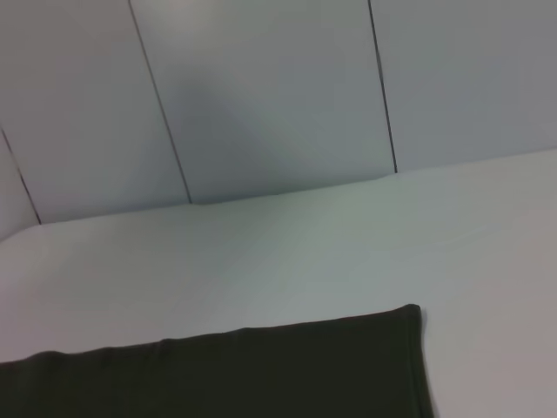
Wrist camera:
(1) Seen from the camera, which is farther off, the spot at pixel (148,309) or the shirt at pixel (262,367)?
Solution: the spot at pixel (148,309)
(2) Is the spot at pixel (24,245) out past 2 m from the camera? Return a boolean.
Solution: false
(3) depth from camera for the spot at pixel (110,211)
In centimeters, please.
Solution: 108.1 cm
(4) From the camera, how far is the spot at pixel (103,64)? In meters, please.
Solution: 0.946 m
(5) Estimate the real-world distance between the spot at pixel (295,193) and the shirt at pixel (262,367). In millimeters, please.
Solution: 486 mm
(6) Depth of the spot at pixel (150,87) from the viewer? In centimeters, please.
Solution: 93.3 cm
